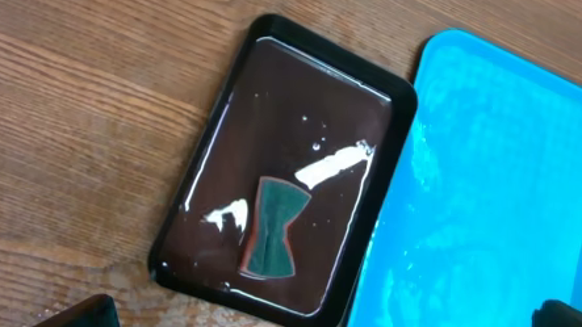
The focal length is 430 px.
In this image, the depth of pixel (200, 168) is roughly 41.9 cm.
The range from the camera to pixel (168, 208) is 41.1 cm.
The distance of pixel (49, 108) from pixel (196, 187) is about 14.6 cm.
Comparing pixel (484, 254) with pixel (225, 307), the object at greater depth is pixel (484, 254).
